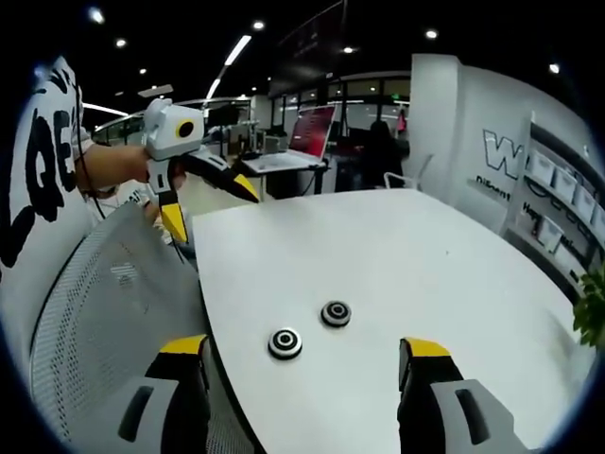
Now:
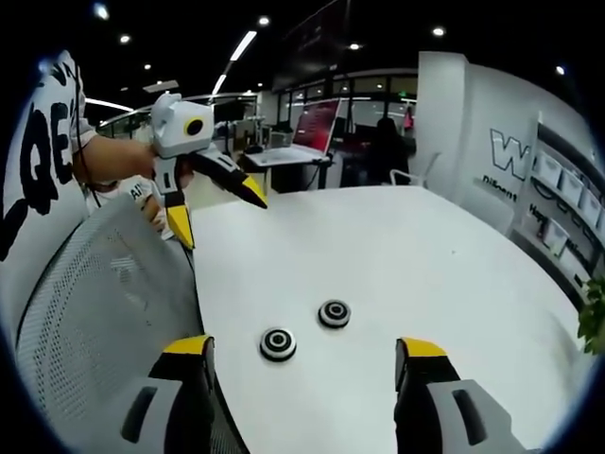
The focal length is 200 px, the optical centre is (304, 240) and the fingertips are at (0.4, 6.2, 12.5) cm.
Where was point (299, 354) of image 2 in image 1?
[305, 353]
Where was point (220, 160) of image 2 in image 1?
[211, 160]
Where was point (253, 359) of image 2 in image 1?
[262, 358]
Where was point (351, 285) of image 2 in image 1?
[349, 285]
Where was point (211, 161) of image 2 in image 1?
[202, 161]
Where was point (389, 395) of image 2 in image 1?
[392, 395]
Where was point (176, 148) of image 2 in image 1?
[168, 151]
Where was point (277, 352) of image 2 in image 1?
[284, 350]
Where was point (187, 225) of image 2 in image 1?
[181, 222]
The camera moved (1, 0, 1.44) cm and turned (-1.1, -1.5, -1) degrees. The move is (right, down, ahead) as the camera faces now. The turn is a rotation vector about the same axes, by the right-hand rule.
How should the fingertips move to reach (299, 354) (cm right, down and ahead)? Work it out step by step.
In image 1: (305, 353)
Lens distortion: too large to triangulate
Depth: about 21.7 cm
Right of the camera: about -0.6 cm
Down from the camera: about 14.0 cm
From the fingertips = (right, down, depth) - fingertips = (-0.6, 14.0, 21.7) - (0.4, 6.2, 12.5) = (-1.0, 7.8, 9.2) cm
If I closed now, would that point be between the fingertips? no
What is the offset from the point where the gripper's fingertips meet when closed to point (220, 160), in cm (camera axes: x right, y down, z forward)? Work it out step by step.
In image 1: (211, 160)
Lens distortion: too large to triangulate
Depth: about 22.8 cm
Right of the camera: about -10.9 cm
Down from the camera: about -10.4 cm
From the fingertips = (right, down, depth) - fingertips = (-10.9, -10.4, 22.8) - (0.4, 6.2, 12.5) = (-11.3, -16.6, 10.3) cm
If I closed now, would that point be between the fingertips? no
